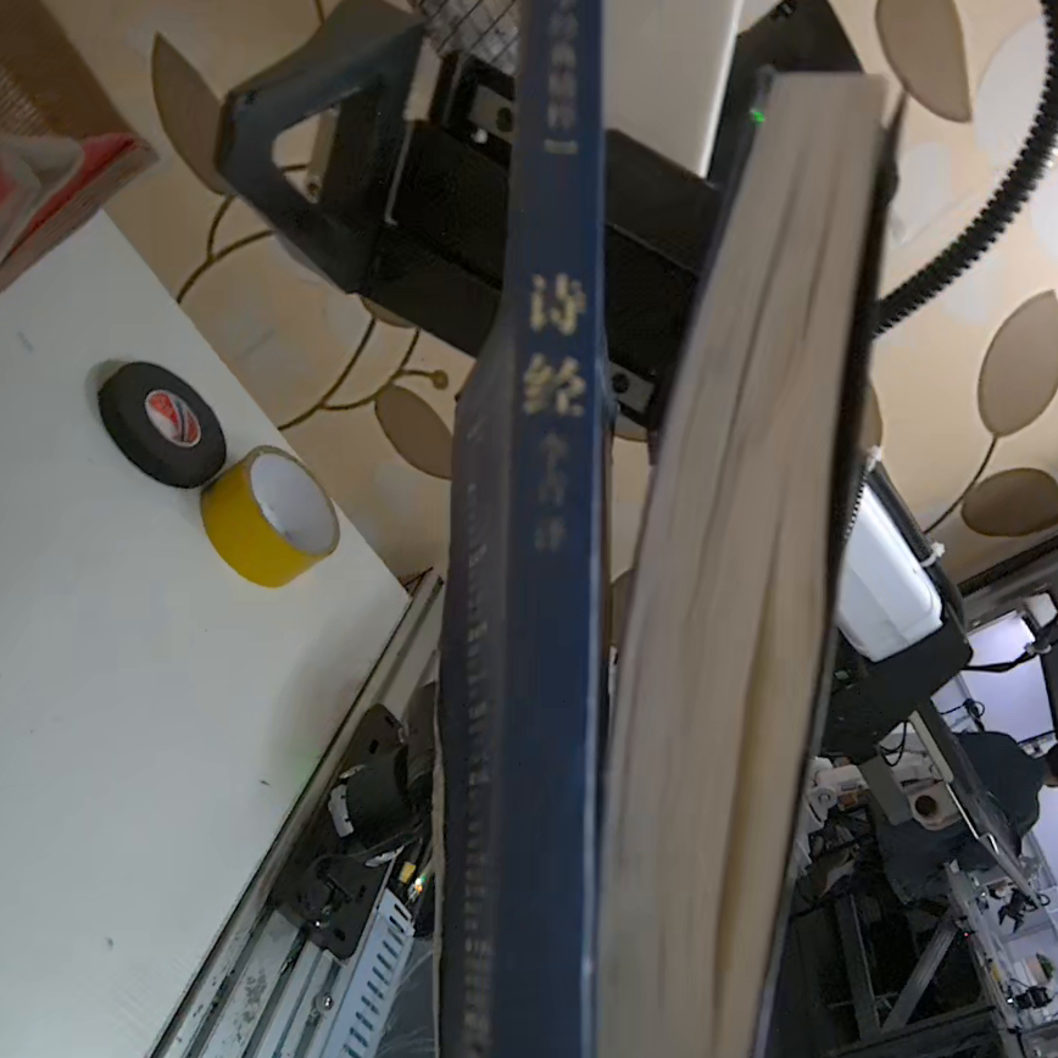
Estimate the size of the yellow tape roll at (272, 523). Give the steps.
True size ≈ 9.0 cm
Edges: (219, 555), (317, 484)
Size in pixels = √((317 − 219)² + (555 − 484)²) = 121 px
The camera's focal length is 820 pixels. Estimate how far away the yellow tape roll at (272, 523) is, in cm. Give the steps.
Distance = focal length × true size ÷ size in pixels = 820 × 9.0 ÷ 121 = 61.0 cm
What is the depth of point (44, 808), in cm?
42.2
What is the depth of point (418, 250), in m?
0.247
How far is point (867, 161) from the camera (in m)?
0.080
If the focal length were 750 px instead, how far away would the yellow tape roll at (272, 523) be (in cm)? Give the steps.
Distance = focal length × true size ÷ size in pixels = 750 × 9.0 ÷ 121 = 55.8 cm
